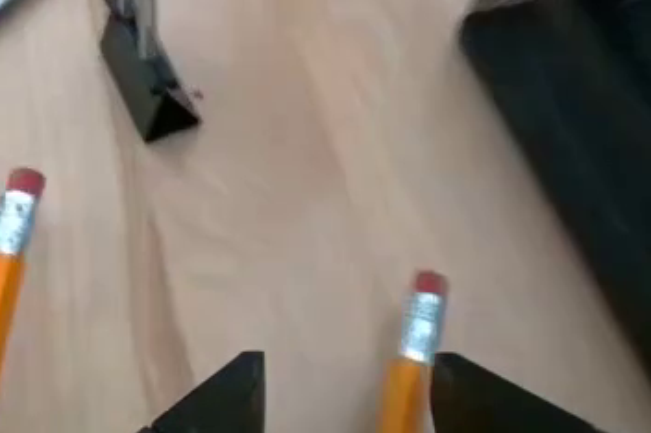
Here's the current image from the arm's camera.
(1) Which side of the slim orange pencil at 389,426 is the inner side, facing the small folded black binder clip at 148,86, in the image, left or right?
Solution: left
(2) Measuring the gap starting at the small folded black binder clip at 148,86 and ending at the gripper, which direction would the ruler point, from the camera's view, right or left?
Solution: right
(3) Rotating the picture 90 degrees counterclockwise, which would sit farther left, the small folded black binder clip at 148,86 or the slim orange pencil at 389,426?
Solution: the small folded black binder clip
